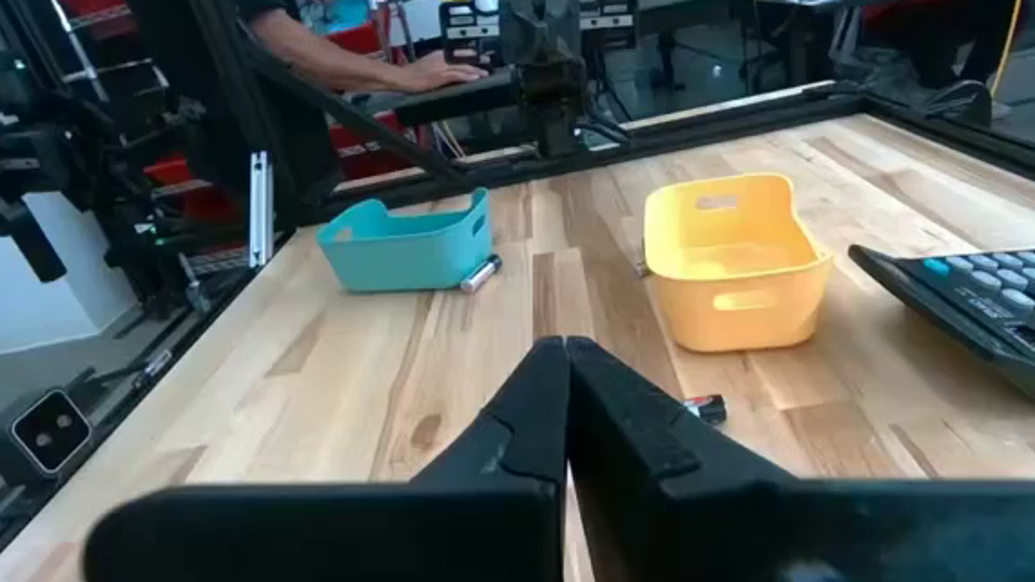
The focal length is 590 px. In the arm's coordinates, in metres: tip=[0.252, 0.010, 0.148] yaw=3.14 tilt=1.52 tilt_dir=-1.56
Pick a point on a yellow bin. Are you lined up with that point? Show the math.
Yellow bin: pixel (740, 222)
Going straight down, the gripper lands: below the picture
Gap right in the picture: about 0.140 m
Gap up in the picture: about 0.329 m
Picture right, in the arm's axes = (cos(yaw), sin(yaw)) = (cos(3.14), sin(3.14)) = (-1.000, 0.002)
Picture up, in the arm's axes = (-sin(yaw), cos(yaw)) = (-0.002, -1.000)
Move = gap right * picture right + gap up * picture up = 0.140 * (-1.000, 0.002) + 0.329 * (-0.002, -1.000) = (-0.141, -0.329) m
Goal = tip + move = (0.252, 0.010) + (-0.141, -0.329) = (0.111, -0.319) m
Length of the move = sqrt((-0.141)^2 + (-0.329)^2) = 0.358 m
Lined up (within 0.02 m)? 0.358 >= 0.02, so no
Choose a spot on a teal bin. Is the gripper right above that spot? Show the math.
Teal bin: pixel (392, 252)
Going straight down, the gripper lands: below the picture
Gap right in the picture: about -0.141 m
Gap up in the picture: about 0.377 m
Picture right, in the arm's axes = (cos(yaw), sin(yaw)) = (cos(3.14), sin(3.14)) = (-1.000, 0.002)
Picture up, in the arm's axes = (-sin(yaw), cos(yaw)) = (-0.002, -1.000)
Move = gap right * picture right + gap up * picture up = -0.141 * (-1.000, 0.002) + 0.377 * (-0.002, -1.000) = (0.140, -0.377) m
Goal = tip + move = (0.252, 0.010) + (0.140, -0.377) = (0.392, -0.367) m
Length of the move = sqrt(0.140^2 + (-0.377)^2) = 0.402 m
Lined up (within 0.02 m)? 0.402 >= 0.02, so no
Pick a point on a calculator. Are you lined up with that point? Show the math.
Calculator: pixel (1001, 298)
Going straight down, the gripper lands: below the picture
Gap right in the picture: about 0.223 m
Gap up in the picture: about 0.177 m
Picture right, in the arm's axes = (cos(yaw), sin(yaw)) = (cos(3.14), sin(3.14)) = (-1.000, 0.002)
Picture up, in the arm's axes = (-sin(yaw), cos(yaw)) = (-0.002, -1.000)
Move = gap right * picture right + gap up * picture up = 0.223 * (-1.000, 0.002) + 0.177 * (-0.002, -1.000) = (-0.223, -0.177) m
Goal = tip + move = (0.252, 0.010) + (-0.223, -0.177) = (0.029, -0.167) m
Length of the move = sqrt((-0.223)^2 + (-0.177)^2) = 0.285 m
Lined up (within 0.02 m)? 0.285 >= 0.02, so no
